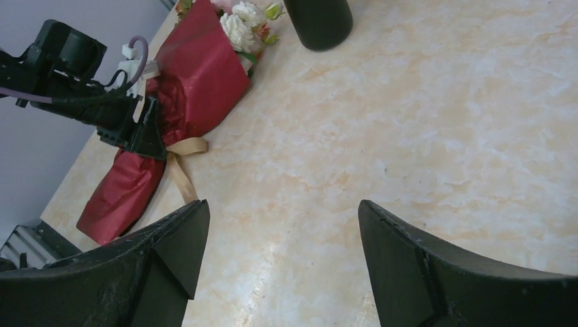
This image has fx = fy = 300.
Which vertical rule-of-thirds line is the red paper at <199, 86> farther from: right or left? -> right
Turning the camera which way, right or left, would fail to move the tan ribbon at <193, 146> toward the centre of the frame? -> right
